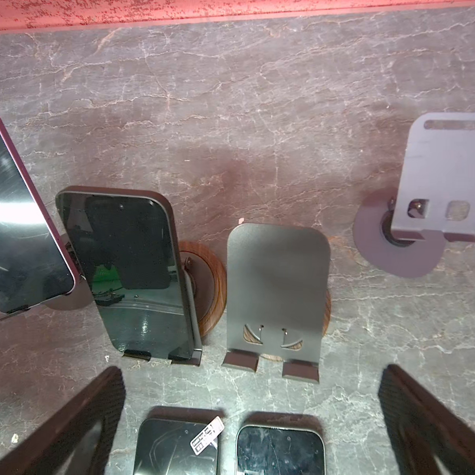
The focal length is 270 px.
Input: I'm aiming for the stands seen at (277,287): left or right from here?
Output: Right, no doubt.
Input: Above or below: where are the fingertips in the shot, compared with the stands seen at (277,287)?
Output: The fingertips appear below the stands seen at (277,287) in the shot.
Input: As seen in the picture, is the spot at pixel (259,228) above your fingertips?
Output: Yes.
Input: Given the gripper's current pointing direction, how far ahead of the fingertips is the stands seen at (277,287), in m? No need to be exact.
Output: 0.08 meters along the approach axis.
